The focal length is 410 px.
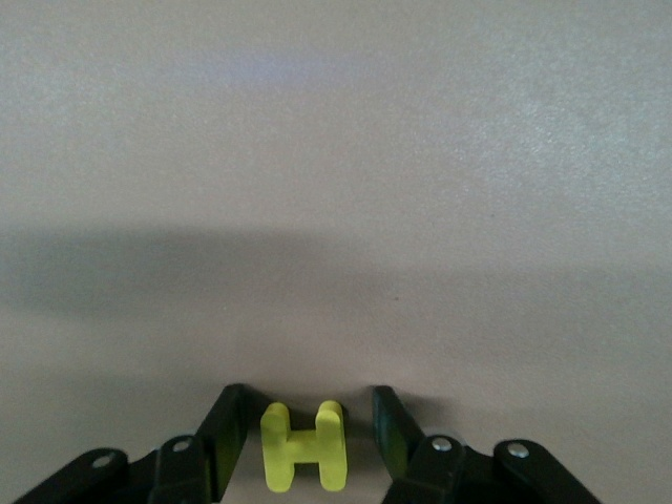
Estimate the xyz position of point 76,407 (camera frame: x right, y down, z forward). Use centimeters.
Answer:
(-10.6, 6.2, 16.2)

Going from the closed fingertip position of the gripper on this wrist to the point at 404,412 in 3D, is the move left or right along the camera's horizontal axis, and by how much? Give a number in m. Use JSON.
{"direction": "right", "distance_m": 0.032}

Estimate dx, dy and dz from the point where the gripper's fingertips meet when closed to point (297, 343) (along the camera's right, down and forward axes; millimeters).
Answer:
(-4, -26, -12)

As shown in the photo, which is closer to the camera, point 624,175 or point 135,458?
point 624,175

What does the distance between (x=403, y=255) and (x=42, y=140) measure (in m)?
0.139

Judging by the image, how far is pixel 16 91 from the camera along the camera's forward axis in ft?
0.483

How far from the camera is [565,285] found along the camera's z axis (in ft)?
0.463

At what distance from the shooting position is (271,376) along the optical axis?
154 mm

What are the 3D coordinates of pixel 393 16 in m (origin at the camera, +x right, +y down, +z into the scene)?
(0.018, -0.079, 0.134)

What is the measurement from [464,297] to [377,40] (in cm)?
9.3

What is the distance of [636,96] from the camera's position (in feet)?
0.432

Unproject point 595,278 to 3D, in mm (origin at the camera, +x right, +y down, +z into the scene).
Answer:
(89, 9, 140)

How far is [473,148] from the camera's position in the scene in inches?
5.42

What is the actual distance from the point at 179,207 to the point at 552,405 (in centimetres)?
15.4

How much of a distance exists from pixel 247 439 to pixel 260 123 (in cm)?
12.0

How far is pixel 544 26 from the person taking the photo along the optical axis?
0.131 meters

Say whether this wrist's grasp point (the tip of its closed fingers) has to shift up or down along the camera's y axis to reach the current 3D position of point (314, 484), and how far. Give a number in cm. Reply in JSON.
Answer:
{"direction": "down", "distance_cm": 3.1}

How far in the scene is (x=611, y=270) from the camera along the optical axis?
139mm

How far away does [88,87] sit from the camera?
145 mm

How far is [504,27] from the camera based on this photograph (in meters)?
0.132

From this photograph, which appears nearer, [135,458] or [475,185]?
[475,185]

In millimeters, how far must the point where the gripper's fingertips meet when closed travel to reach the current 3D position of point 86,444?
94

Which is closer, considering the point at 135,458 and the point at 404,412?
the point at 404,412

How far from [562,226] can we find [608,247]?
17mm

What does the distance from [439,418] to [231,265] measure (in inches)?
3.78
